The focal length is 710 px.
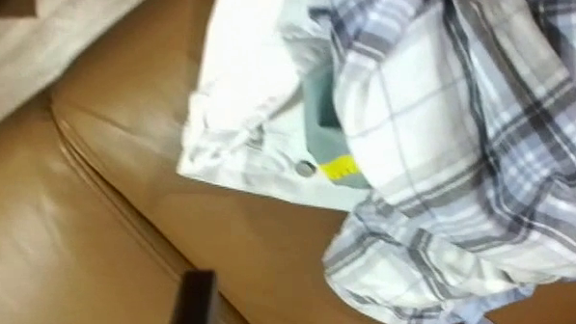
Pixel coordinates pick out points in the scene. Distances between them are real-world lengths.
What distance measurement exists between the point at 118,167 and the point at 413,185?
1.028 ft

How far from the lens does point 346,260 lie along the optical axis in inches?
24.25

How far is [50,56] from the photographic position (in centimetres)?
106.1

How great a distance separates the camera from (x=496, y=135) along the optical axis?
1.308ft

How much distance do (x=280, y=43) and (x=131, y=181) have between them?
0.702ft

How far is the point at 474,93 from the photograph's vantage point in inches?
16.14

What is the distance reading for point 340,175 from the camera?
0.58m

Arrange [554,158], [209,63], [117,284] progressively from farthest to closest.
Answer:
1. [117,284]
2. [209,63]
3. [554,158]

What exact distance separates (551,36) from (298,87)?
0.18m

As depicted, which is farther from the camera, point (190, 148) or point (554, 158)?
point (190, 148)

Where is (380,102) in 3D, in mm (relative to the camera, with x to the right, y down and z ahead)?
(55, -35, 430)

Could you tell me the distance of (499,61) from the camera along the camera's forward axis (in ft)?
1.30

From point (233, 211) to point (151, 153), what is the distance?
9.0cm

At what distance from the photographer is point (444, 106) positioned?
1.355 feet

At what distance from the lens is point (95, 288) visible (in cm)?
68.5

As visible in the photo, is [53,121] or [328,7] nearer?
[328,7]

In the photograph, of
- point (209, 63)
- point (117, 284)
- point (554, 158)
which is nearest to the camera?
point (554, 158)

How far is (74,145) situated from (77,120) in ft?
0.08

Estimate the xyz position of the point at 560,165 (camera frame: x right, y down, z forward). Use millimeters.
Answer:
(147, 2, 386)

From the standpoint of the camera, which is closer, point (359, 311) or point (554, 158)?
point (554, 158)

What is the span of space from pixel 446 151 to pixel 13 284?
1.534 feet

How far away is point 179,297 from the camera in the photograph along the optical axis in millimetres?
140

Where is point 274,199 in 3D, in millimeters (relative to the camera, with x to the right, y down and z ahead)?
(-12, 34, 635)
